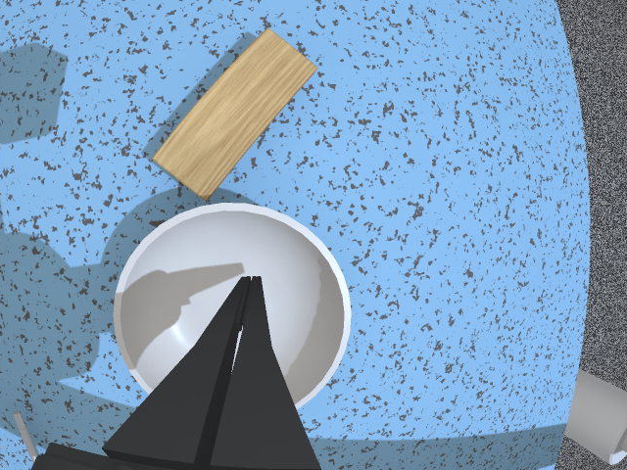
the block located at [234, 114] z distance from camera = 14.1 centimeters.
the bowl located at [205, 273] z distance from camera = 15.7 centimeters.
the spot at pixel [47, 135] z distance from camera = 13.5 centimeters.
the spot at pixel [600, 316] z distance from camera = 153.4 centimeters.
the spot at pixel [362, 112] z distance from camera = 17.1 centimeters.
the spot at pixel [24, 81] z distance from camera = 12.7 centimeters.
